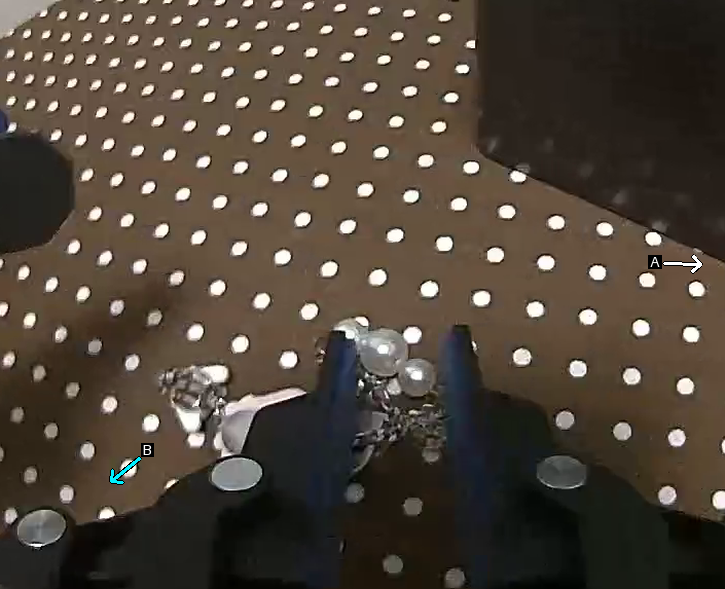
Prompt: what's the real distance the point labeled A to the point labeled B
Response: It comes to 14.2 centimetres.

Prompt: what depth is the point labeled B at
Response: Estimated at 12.9 centimetres.

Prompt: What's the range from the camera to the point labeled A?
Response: It's 13.3 centimetres away.

